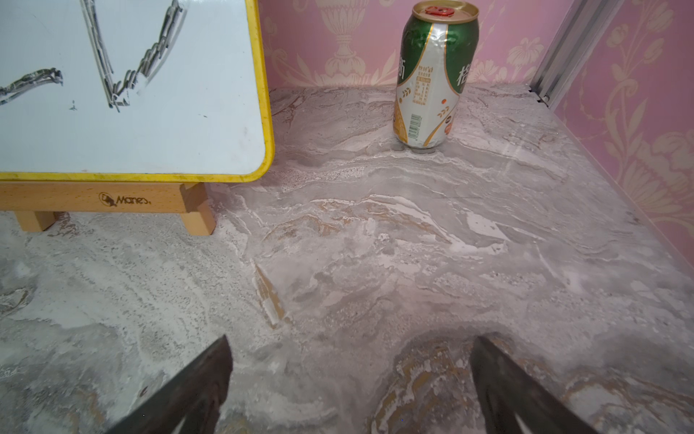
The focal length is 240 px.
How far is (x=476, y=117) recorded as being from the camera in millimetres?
313

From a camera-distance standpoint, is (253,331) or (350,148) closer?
(253,331)

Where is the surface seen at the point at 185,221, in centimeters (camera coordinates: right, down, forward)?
(-13.7, 0.7, 20.6)

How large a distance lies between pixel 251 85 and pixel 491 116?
0.295m

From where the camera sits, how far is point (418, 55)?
20.8 centimetres

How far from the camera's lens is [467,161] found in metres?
0.264

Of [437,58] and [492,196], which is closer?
[437,58]

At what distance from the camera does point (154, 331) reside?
17.0 cm

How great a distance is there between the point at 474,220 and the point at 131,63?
27.8 cm

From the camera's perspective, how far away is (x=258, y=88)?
0.159 metres

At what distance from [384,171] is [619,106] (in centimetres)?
31.2

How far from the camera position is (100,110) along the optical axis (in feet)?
0.554

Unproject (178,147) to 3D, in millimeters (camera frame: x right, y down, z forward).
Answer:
(-122, -44, 176)

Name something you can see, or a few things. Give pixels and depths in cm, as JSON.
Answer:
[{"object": "green can", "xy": [432, 75], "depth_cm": 21.1}]

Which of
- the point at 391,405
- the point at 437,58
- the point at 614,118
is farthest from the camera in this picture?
the point at 614,118

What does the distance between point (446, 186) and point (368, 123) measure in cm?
13.0

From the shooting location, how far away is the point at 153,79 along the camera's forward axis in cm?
16.0

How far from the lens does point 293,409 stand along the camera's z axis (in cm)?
14.2
